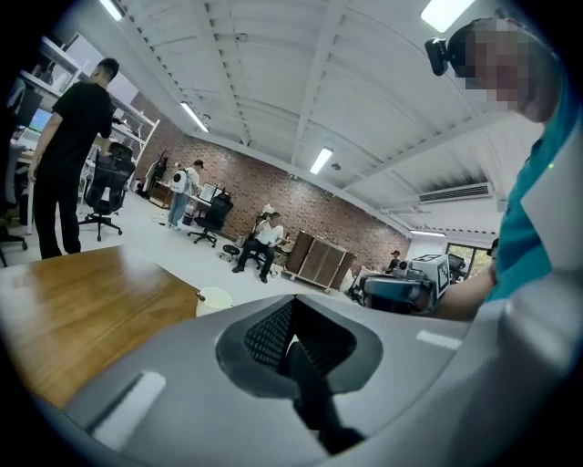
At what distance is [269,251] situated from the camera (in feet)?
9.369
